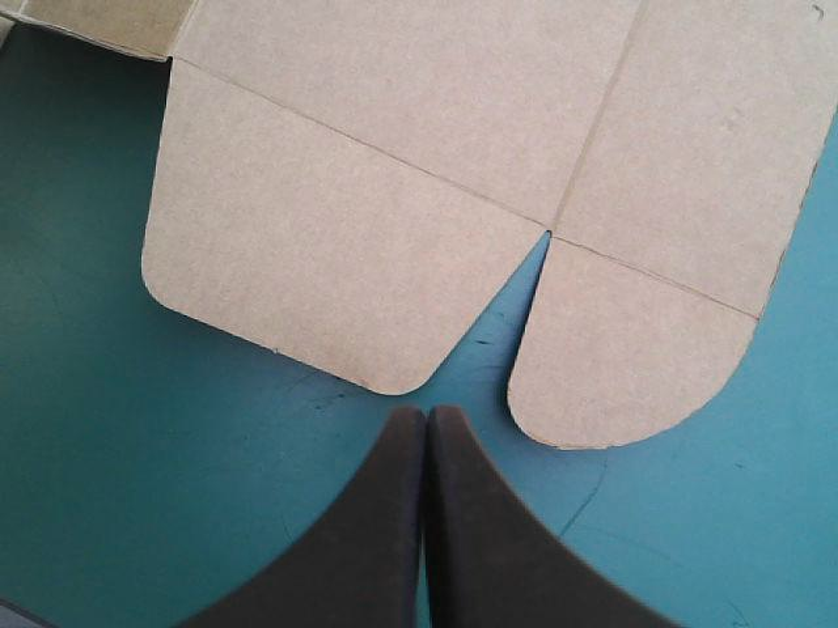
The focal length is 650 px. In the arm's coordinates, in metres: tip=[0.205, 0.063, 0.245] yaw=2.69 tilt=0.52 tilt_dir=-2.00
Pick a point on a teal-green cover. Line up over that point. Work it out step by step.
Teal-green cover: at (157, 497)
Going straight down, the gripper lands at: (422, 416)
Gap right in the image ≈ -0.114 m
Gap up in the image ≈ -0.037 m
Image right, in the arm's axes = (cos(yaw), sin(yaw)) = (cos(2.69), sin(2.69)) = (-0.900, 0.436)
Image up, in the arm's axes = (-sin(yaw), cos(yaw)) = (-0.436, -0.900)
Move = gap right * image right + gap up * image up = -0.114 * (-0.900, 0.436) + (-0.037) * (-0.436, -0.900) = (0.119, -0.016) m
Goal = tip + move = (0.205, 0.063) + (0.119, -0.016) = (0.324, 0.047) m
Length of the move = sqrt(0.119^2 + (-0.016)^2) = 0.120 m
Already lined up (within 0.02 m)? 0.120 >= 0.02, so no
